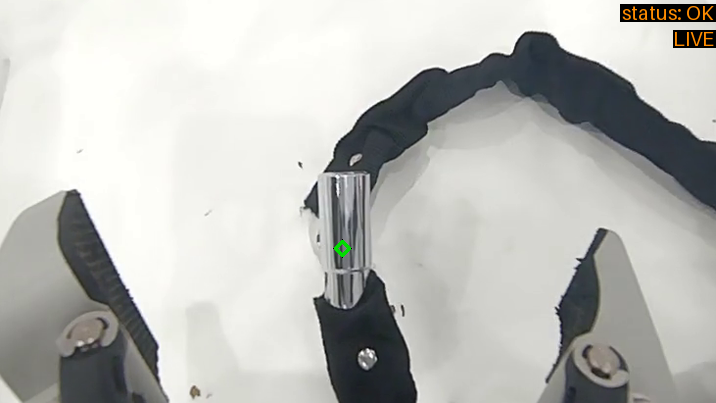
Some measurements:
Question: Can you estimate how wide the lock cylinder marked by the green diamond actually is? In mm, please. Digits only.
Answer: 18

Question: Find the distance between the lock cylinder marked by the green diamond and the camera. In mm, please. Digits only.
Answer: 163

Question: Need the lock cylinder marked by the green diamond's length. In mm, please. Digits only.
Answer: 48

